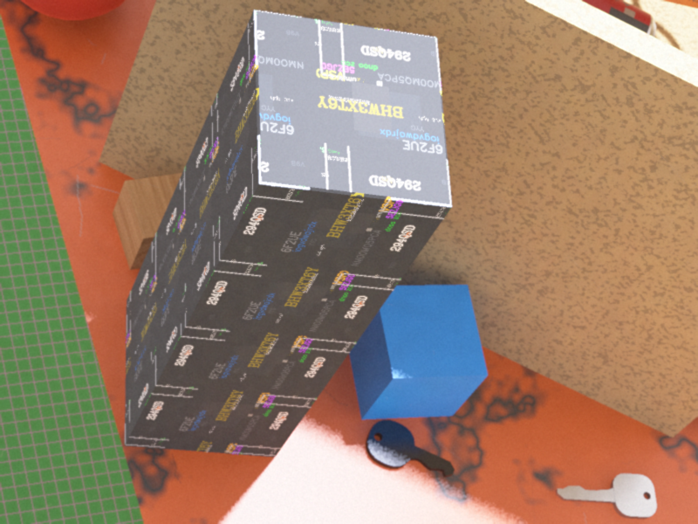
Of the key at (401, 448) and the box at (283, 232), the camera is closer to the box.
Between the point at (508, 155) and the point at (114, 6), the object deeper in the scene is the point at (114, 6).
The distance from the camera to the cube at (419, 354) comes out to 0.772 meters.
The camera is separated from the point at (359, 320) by 0.664 meters.
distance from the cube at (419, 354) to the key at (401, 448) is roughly 0.049 meters
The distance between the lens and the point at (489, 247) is 0.775 meters.
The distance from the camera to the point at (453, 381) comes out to 0.777 meters.
